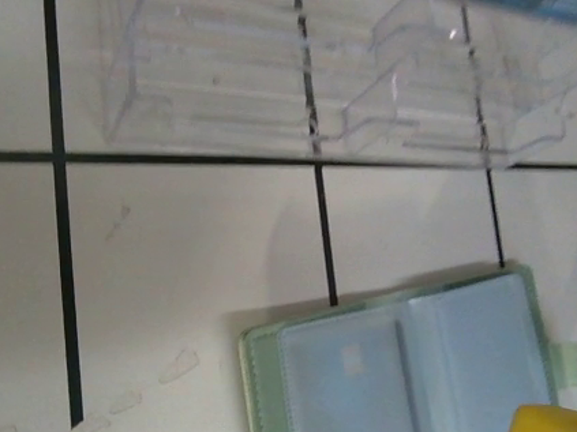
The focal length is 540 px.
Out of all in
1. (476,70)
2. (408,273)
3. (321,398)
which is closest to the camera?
(321,398)

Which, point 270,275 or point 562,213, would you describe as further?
point 562,213

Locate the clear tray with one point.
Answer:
(344,96)

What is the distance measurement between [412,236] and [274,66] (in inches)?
3.65

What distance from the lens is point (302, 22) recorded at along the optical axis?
225mm

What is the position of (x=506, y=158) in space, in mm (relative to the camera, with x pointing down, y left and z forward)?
(-28, -107, 278)

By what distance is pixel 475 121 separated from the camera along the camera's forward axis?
0.271 meters

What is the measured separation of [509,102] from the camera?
287 mm

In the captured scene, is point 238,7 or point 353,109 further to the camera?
point 353,109

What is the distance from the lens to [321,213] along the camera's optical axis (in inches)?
8.48

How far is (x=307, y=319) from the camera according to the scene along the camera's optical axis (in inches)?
7.85

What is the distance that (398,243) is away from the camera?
0.234m

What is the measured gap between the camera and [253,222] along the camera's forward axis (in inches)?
7.82

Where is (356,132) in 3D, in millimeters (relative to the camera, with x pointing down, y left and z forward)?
(-35, -28, 231)

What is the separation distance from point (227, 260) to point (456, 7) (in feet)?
0.590

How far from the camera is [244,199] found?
0.198 m

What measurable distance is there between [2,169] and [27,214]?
0.61 inches

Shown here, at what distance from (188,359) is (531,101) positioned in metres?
0.227
